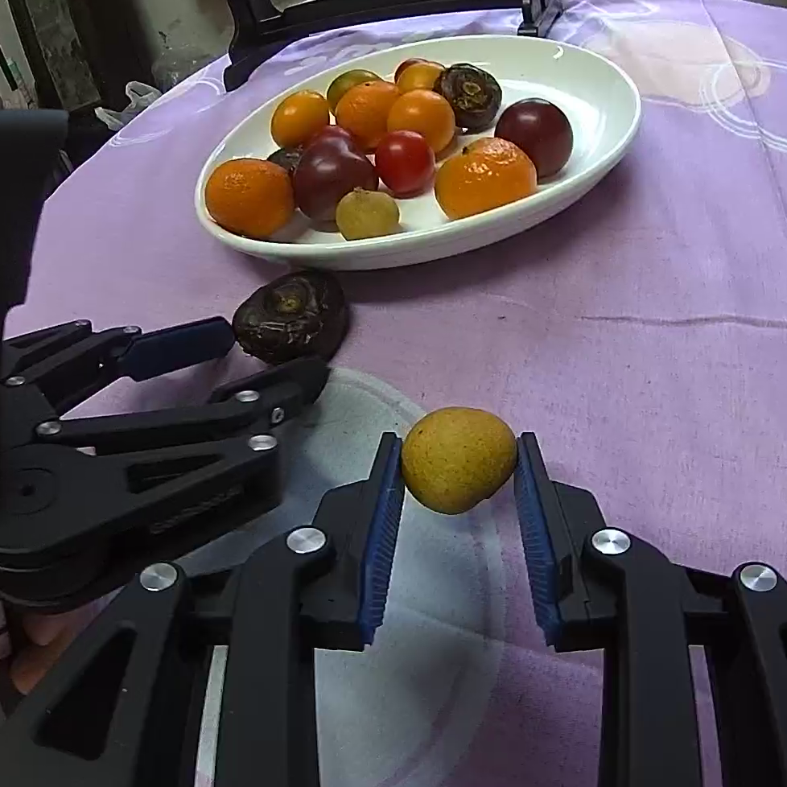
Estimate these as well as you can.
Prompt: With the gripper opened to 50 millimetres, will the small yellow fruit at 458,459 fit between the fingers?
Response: yes

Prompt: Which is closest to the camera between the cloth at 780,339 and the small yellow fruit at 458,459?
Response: small yellow fruit

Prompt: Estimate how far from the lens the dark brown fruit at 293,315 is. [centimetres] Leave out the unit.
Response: 18.3

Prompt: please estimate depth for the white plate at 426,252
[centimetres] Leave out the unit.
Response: 18.5

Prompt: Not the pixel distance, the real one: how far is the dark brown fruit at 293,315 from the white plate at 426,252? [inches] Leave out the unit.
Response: 2.2

